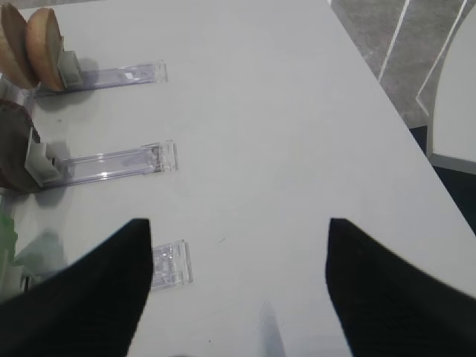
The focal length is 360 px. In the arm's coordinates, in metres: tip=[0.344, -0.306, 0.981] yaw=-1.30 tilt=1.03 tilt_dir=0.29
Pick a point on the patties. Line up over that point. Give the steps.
Patties: at (11, 146)
Spot straight below the gripper: (244, 349)
Error right in the picture ≈ -0.178 m
Error up in the picture ≈ 0.130 m
Picture right, in the arm's axes = (cos(yaw), sin(yaw)) = (cos(-1.30), sin(-1.30)) = (0.267, -0.964)
Picture up, in the arm's axes = (-sin(yaw), cos(yaw)) = (0.964, 0.267)
Move = error right × picture right + error up × picture up = -0.178 × (0.267, -0.964) + 0.130 × (0.964, 0.267) = (0.078, 0.206) m
Goal = tip + move = (0.344, -0.306) + (0.078, 0.206) = (0.422, -0.100) m
Distance to move = √(0.078² + 0.206²) = 0.220 m
Lined up to begin with (within 0.02 m)? 0.220 ≥ 0.02, so no
